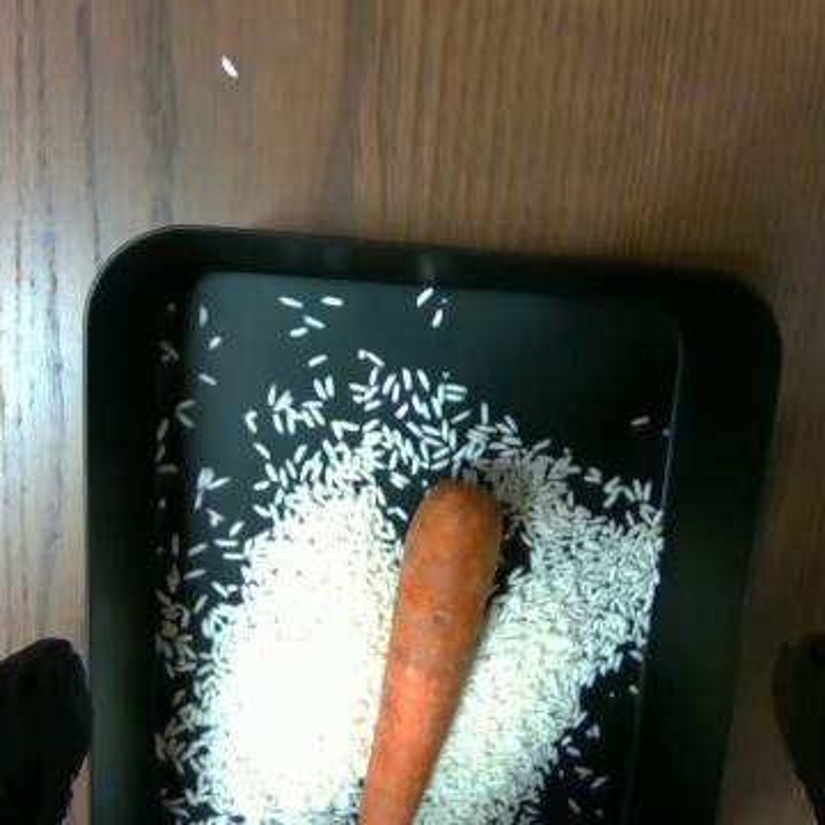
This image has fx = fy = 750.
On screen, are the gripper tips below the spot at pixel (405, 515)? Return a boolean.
true
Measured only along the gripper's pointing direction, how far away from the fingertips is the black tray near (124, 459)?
roughly 4.2 in
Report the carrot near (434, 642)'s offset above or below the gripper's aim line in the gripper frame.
3.4 in down
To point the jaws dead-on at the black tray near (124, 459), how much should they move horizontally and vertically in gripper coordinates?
3.3 in to the left, then 1.2 in down
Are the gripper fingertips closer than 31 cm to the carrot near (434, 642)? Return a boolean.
true
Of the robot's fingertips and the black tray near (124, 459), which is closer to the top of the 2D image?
the black tray near (124, 459)
